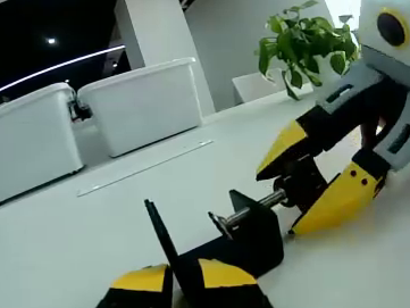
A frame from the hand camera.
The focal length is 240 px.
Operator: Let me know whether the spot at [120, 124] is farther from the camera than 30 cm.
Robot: yep
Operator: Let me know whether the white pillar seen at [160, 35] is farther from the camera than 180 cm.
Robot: yep
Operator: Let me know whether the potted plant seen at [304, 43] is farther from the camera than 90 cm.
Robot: nope
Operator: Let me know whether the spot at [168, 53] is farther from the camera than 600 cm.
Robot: nope
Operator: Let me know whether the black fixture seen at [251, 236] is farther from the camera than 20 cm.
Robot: nope
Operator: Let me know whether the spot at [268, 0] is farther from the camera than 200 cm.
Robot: yep
